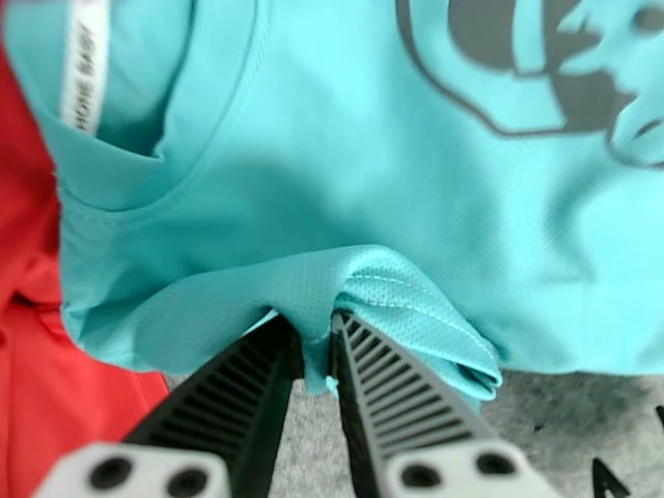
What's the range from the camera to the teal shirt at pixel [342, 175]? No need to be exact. Roughly 6in from the viewpoint.
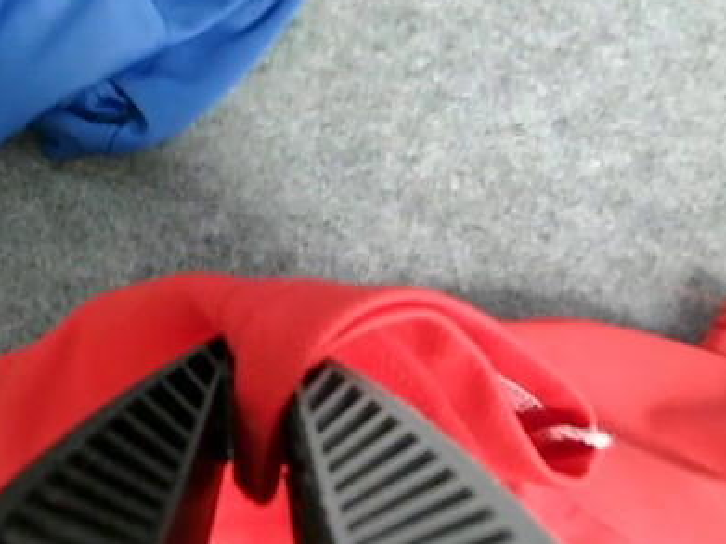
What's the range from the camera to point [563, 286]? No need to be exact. Roughly 12in from the viewpoint.
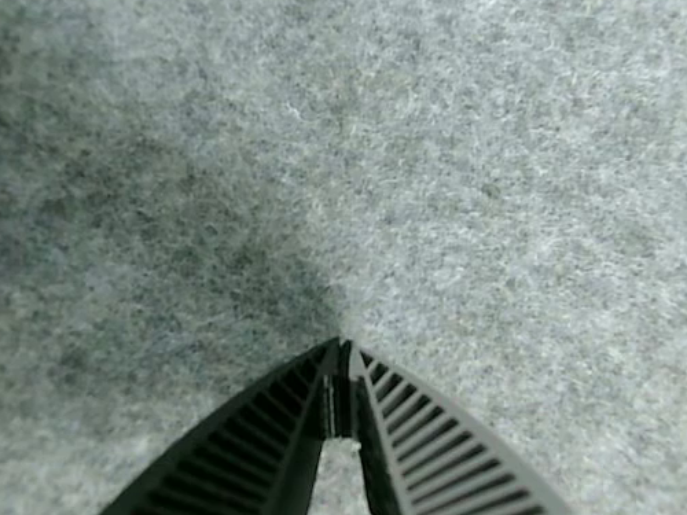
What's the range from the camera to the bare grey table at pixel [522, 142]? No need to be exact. Roughly 5in from the viewpoint.
